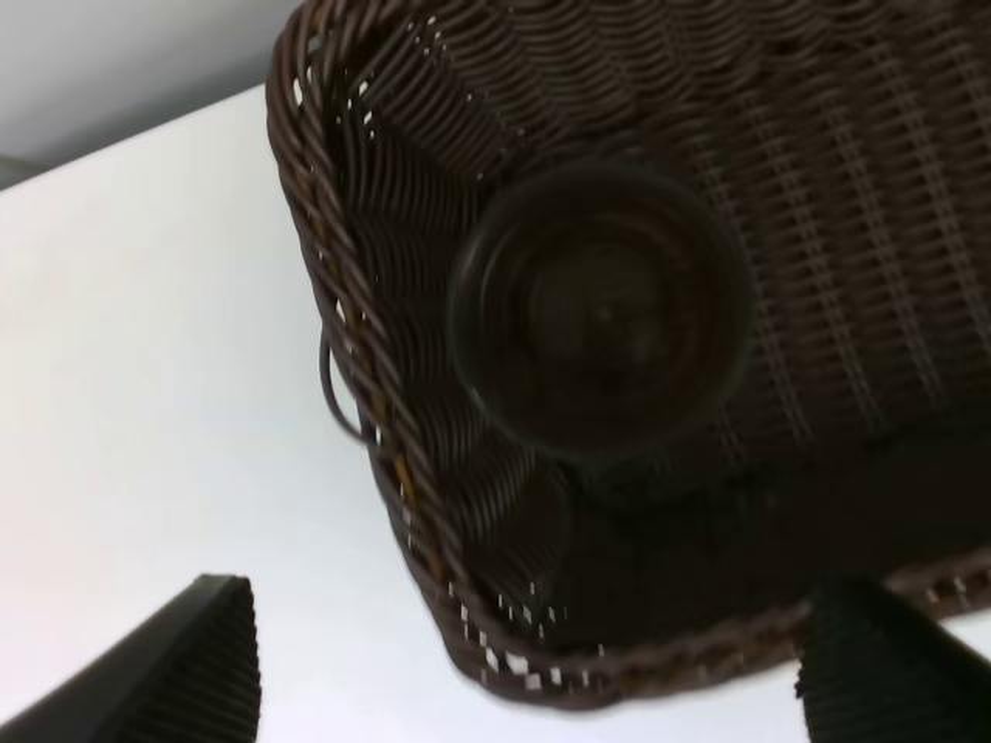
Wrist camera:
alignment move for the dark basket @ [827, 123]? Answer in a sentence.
The sideways and vertical offset from the gripper's axis to the dark basket @ [827, 123] is 98 mm to the right and 33 mm up.
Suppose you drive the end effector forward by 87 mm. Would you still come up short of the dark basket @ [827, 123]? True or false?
True.
